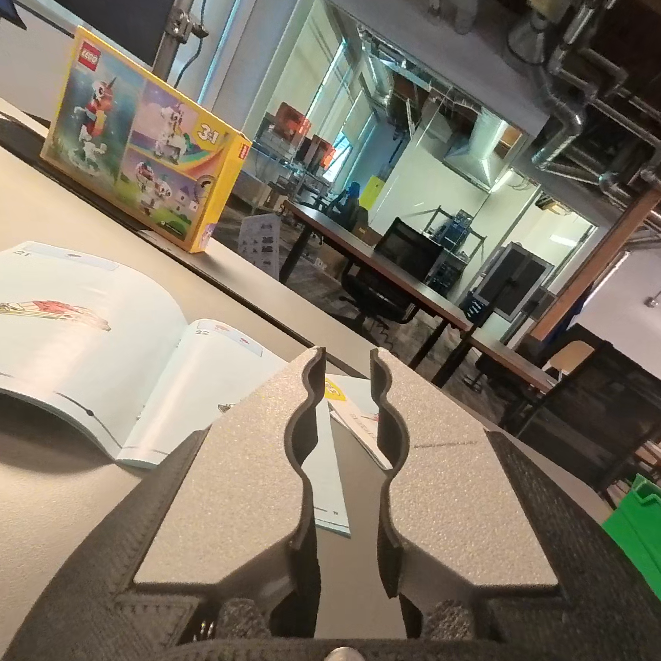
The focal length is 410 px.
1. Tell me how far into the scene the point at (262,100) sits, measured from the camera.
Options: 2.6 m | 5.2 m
5.2 m
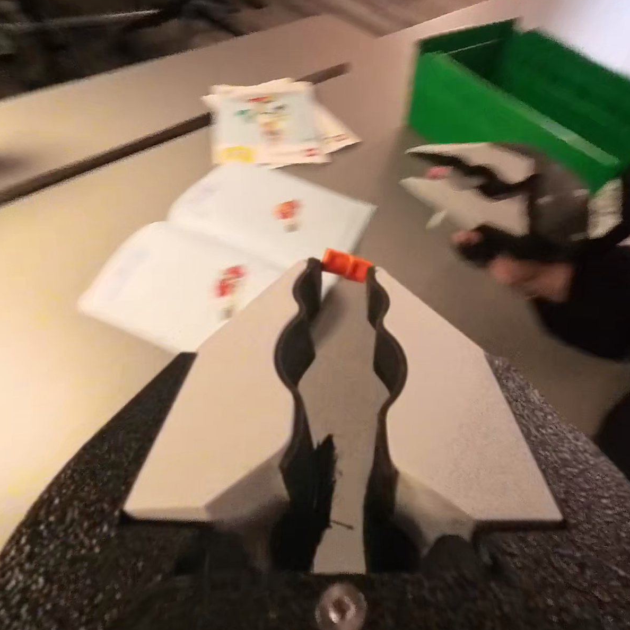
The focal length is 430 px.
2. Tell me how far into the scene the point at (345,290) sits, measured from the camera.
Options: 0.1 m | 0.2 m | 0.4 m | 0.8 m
0.4 m
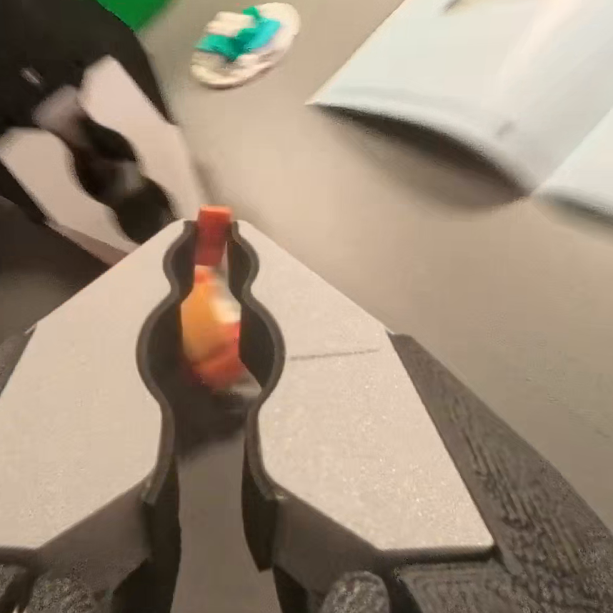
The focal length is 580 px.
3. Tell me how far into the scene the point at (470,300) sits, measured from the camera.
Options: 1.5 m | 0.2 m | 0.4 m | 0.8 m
0.2 m
